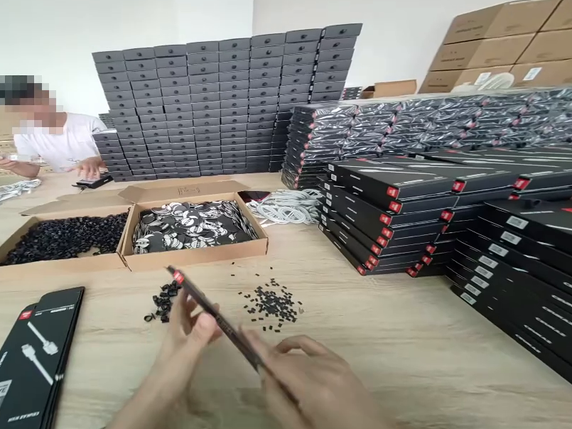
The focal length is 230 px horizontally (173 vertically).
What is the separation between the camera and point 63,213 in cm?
51.6

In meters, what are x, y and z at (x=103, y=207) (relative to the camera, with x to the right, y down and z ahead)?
(-0.561, -0.026, 0.581)

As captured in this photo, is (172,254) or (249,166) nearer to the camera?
(172,254)

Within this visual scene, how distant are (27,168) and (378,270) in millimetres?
1385

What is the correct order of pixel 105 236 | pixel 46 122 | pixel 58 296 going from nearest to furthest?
1. pixel 58 296
2. pixel 105 236
3. pixel 46 122

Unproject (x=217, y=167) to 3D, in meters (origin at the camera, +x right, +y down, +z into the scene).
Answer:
(-0.272, -0.263, 0.923)

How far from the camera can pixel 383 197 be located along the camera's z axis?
1.424ft

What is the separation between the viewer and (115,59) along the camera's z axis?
0.52 m

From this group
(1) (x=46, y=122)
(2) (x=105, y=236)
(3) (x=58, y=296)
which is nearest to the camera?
(3) (x=58, y=296)

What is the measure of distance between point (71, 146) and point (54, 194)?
445 mm

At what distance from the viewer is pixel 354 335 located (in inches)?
16.22

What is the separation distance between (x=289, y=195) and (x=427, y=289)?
40.1cm

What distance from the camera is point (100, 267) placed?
398mm

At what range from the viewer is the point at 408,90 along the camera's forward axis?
246.5 centimetres

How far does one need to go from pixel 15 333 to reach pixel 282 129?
1.01m

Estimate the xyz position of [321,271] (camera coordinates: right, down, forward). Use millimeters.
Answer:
(62, 152, 521)

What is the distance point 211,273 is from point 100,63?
864 mm

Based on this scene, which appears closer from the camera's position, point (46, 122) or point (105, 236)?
point (105, 236)

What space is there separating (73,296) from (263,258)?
1.314 feet

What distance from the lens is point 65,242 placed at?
0.43 metres

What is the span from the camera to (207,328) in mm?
217

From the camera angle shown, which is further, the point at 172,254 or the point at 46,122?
the point at 46,122

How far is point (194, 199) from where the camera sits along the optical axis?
25.80 inches
